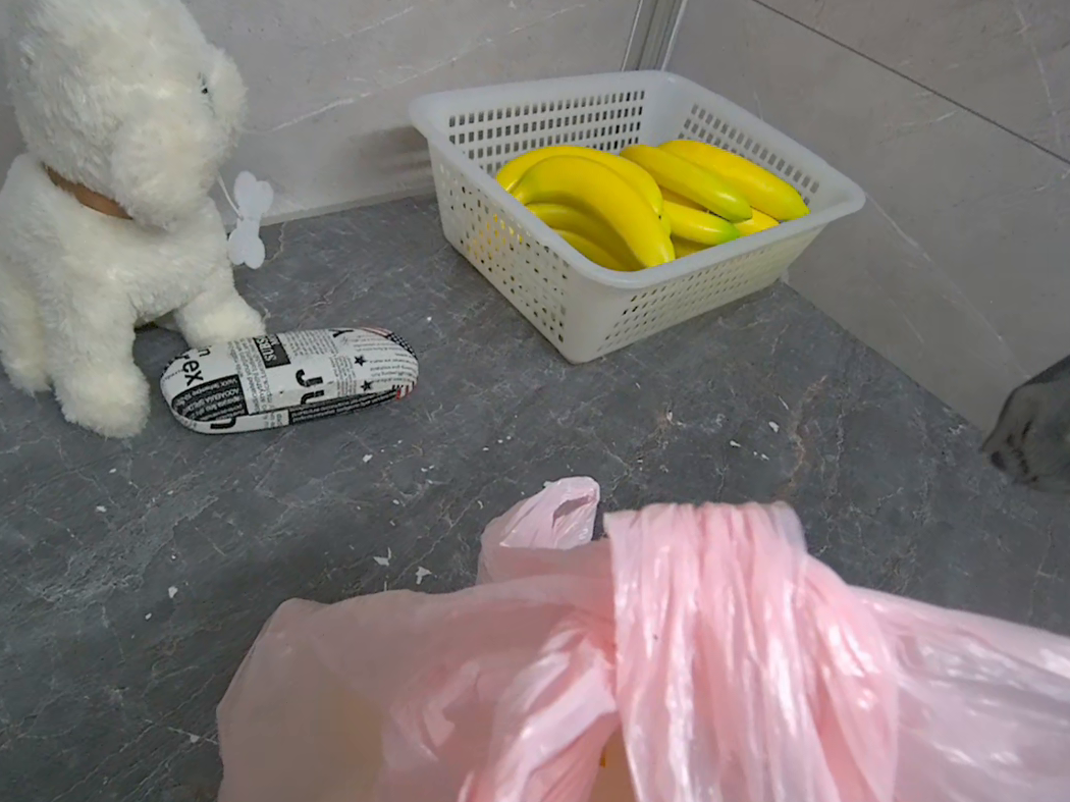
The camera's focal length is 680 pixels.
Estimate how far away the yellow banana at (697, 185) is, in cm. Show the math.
True span ≈ 12.4 cm
Opposite edges: (624, 152), (750, 210)
Span in pixels = √((750 − 624)² + (210 − 152)²) = 139 px
Depth = focal length × true span / span in pixels = 680 × 12.4 / 139 = 60.7 cm
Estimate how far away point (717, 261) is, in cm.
49.9
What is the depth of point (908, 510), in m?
0.517
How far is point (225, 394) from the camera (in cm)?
41.4
